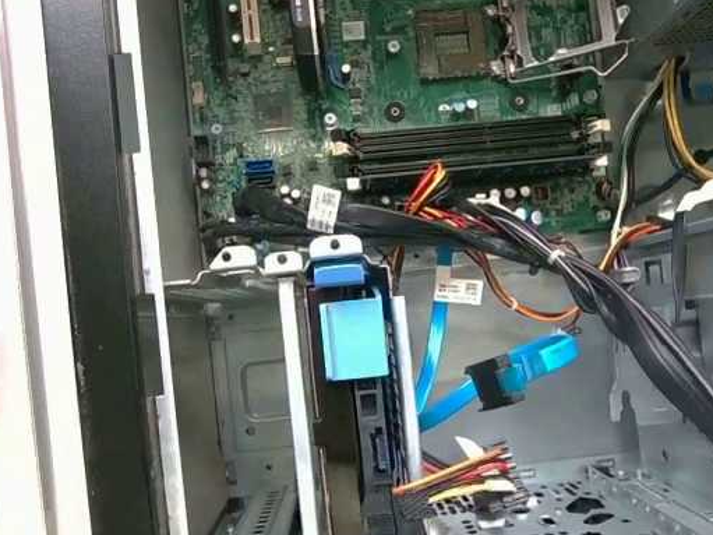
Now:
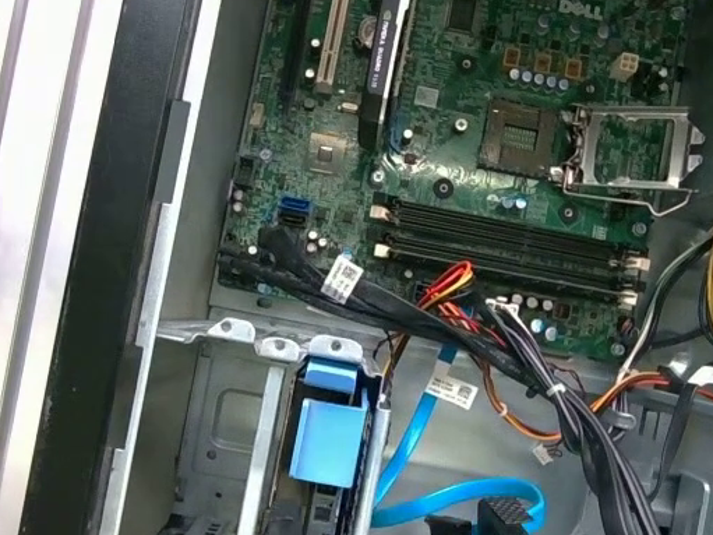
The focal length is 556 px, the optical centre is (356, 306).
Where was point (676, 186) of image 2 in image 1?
[612, 41]
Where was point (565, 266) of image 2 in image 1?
[531, 151]
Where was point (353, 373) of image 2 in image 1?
[359, 265]
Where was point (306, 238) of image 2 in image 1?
[279, 194]
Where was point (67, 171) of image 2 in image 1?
[33, 203]
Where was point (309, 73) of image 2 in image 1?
[235, 38]
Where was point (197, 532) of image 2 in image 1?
[257, 505]
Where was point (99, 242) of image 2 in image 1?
[83, 203]
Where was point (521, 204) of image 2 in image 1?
[472, 105]
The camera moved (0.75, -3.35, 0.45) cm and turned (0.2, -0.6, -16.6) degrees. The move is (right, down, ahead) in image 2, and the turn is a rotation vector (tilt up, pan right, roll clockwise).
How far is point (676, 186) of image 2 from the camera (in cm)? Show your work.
Same point in image 1: (612, 41)
Lens distortion: small
With the camera's turn undone = (612, 41) rotated by (-0.2, 0.6, 16.6) degrees = (684, 127)
Shift in y = 127 - 186 = -59 px
Pixels from centre = 127 - 306 = -179 px
Depth = (focal length * move down - pixels from centre * move ahead) / shift = (556 * (-3.35) - (-179) * 0.45) / (-59) = (-1862.6 - (-80.55)) / (-59) = -1782.05 / (-59) = 30.2 cm
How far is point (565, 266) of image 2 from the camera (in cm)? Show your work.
Same point in image 1: (531, 151)
Lens distortion: small
With the camera's turn undone = (531, 151) rotated by (-0.2, 0.6, 16.6) degrees = (574, 210)
Shift in y = 210 - 266 = -56 px
Pixels from centre = 210 - 306 = -96 px
Depth = (focal length * move down - pixels from centre * move ahead) / shift = (556 * (-3.35) - (-96) * 0.45) / (-56) = (-1862.6 - (-43.2)) / (-56) = -1819.4 / (-56) = 32.5 cm
